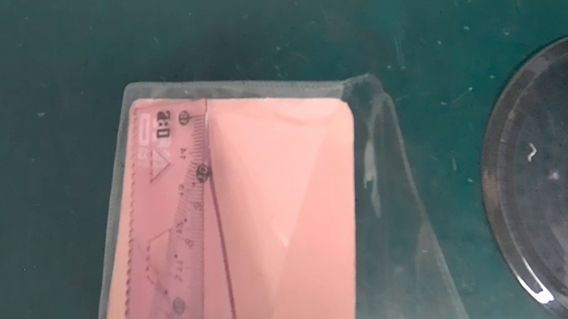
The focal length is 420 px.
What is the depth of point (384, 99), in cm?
14.2
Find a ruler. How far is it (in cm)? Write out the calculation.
Location: (168, 125)
Edges: (129, 229), (204, 231)
Size in the image = sqrt((204 - 129)^2 + (231 - 229)^2) = 75 px
True size: about 1.9 cm
Distance from the camera = focal length * true size / size in the image = 420 * 1.9 / 75 = 10.6 cm
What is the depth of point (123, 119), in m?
0.142
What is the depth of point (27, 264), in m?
0.136
